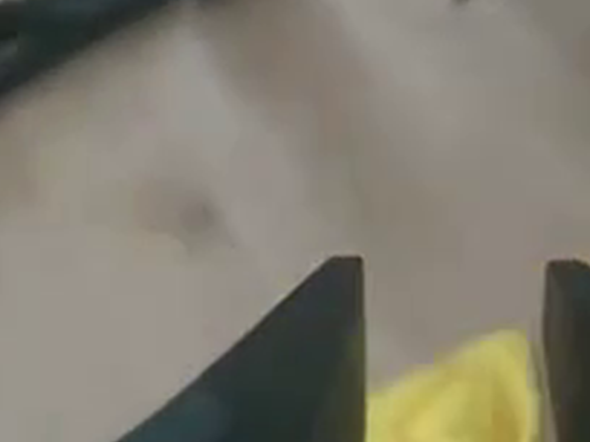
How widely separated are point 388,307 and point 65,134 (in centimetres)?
28.6

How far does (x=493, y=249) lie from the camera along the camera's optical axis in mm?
539

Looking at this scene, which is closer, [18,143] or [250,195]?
[250,195]

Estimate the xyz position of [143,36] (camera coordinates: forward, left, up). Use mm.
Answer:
(724, 114, 142)

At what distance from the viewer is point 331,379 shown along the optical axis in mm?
74

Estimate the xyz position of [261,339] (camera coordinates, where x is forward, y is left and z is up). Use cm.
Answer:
(8.2, 0.3, -1.0)

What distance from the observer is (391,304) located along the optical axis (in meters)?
0.540

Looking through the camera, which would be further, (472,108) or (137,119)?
(137,119)

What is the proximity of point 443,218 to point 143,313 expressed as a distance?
0.189 m

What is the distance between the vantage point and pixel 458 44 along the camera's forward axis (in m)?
0.630

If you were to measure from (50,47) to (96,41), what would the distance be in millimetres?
34

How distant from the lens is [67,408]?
0.566 m

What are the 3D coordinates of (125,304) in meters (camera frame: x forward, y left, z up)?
(0.593, 0.101, -0.050)

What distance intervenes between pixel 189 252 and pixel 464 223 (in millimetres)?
172

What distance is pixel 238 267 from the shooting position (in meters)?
0.584

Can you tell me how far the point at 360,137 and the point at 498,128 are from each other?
0.090 metres

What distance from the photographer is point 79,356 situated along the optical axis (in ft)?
1.909

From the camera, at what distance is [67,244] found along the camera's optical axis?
63.3 cm

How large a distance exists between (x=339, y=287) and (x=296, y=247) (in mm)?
483

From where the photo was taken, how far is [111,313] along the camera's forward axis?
593 mm
